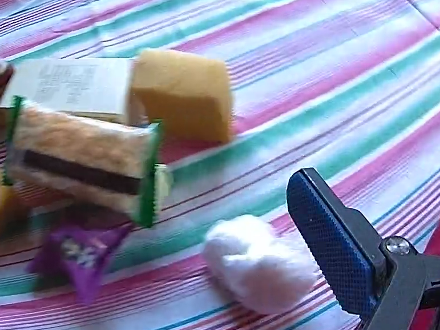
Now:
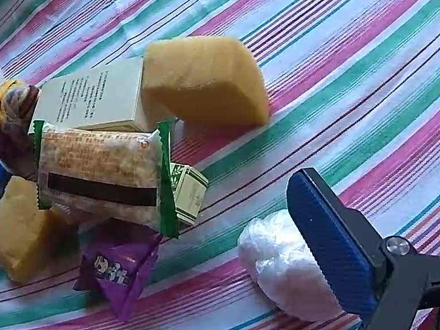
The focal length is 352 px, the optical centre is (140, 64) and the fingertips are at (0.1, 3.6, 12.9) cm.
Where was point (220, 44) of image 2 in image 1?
[212, 63]
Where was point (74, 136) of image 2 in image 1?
[61, 118]
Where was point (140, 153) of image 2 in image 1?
[132, 145]
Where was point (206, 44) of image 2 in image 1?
[198, 61]
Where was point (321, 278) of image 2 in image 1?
[282, 275]
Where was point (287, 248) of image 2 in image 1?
[252, 247]
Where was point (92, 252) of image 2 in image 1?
[61, 234]
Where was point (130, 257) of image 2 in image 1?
[101, 242]
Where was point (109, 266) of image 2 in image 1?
[79, 250]
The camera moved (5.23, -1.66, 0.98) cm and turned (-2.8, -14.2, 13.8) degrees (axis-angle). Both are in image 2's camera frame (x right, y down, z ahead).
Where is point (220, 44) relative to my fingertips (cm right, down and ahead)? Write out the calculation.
Match in image 1: (212, 63)
Lens distortion: small
Without the rotation = (212, 63) rotated by (2.8, 14.2, -13.8) degrees = (305, 15)
Shift in x = 305 - 220 = 85 px
Pixels from centre = 305 - 140 = 165 px
Depth = (focal length * move right - pixels from centre * move ahead) / shift = (352 * 5.23 - 165 * 0.98) / 85 = (1840.96 - 161.7) / 85 = 1679.26 / 85 = 19.8 cm
Right of the camera = (x - centre x) * depth / focal length = (220 - 140) * 19.8 / 352 = 4.5 cm
Down from the camera = (y - centre y) * depth / focal length = (44 - 64) * 19.8 / 352 = -1.1 cm
From the fingertips = (right, down, depth) - fingertips = (4.5, -1.1, 19.8) - (0.1, 3.6, 12.9) = (4.4, -4.7, 6.9) cm
Between the fingers? no
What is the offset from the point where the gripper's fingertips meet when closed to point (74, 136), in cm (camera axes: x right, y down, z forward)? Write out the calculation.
Match in image 1: (61, 118)
Lens distortion: small
Without the rotation = (61, 118) rotated by (2.8, 14.2, -13.8) degrees = (162, 106)
Shift in x = 162 - 74 = 88 px
Pixels from centre = 162 - 140 = 22 px
Depth = (focal length * move right - pixels from centre * move ahead) / shift = (352 * 5.23 - 22 * 0.98) / 88 = (1840.96 - 21.56) / 88 = 1819.4 / 88 = 20.7 cm
Right of the camera = (x - centre x) * depth / focal length = (74 - 140) * 20.7 / 352 = -3.9 cm
Down from the camera = (y - centre y) * depth / focal length = (136 - 64) * 20.7 / 352 = 4.2 cm
From the fingertips = (right, down, depth) - fingertips = (-3.9, 4.2, 20.7) - (0.1, 3.6, 12.9) = (-4.0, 0.6, 7.8) cm
Between the fingers? no
